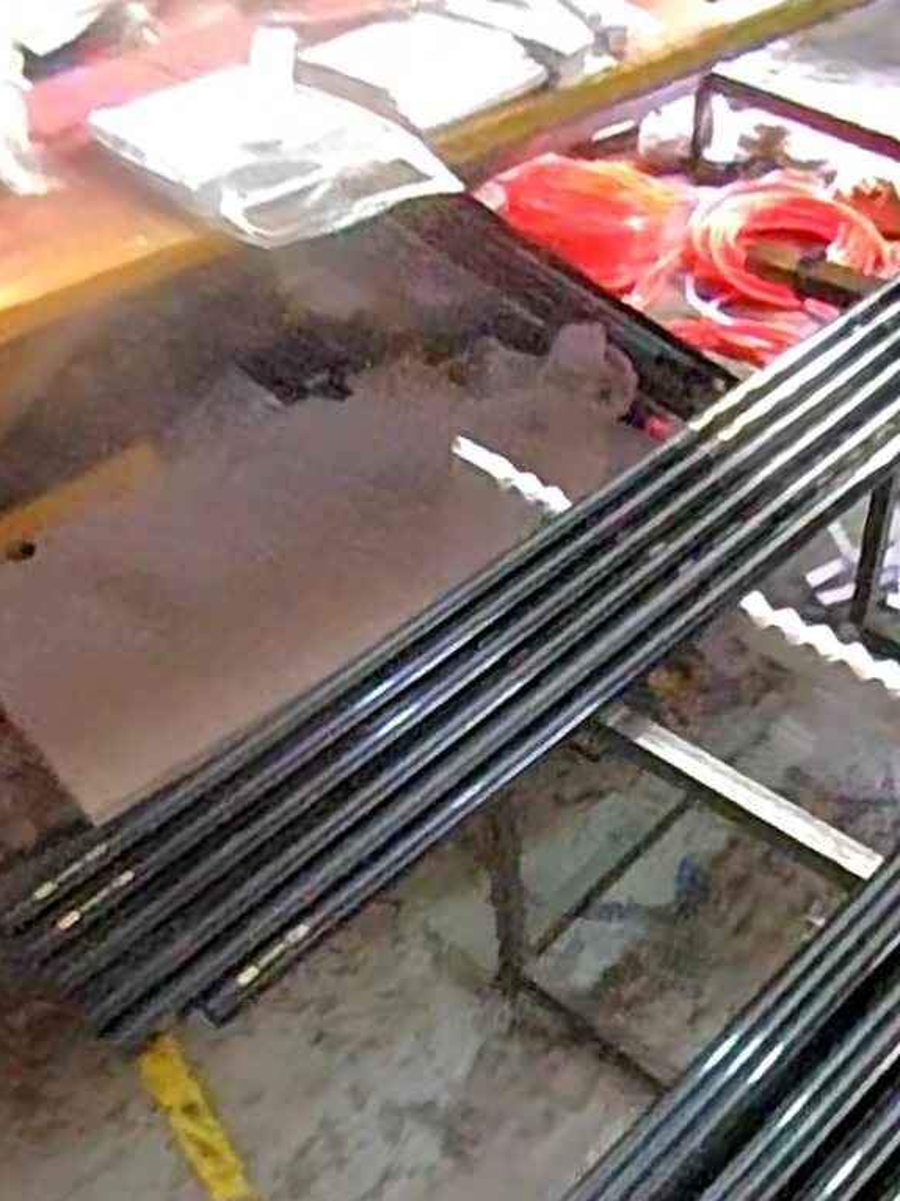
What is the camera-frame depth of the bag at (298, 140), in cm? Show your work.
Edge pixels: (90, 119), (461, 193)
Real span across the line of sight ≈ 28.0 cm
Apparent span = √((461 − 90)² + (193 − 119)²) = 378 px
Focal length ≈ 1190 px
Depth = focal length × real span ÷ apparent span = 1190 × 28.0 ÷ 378 = 88.1 cm
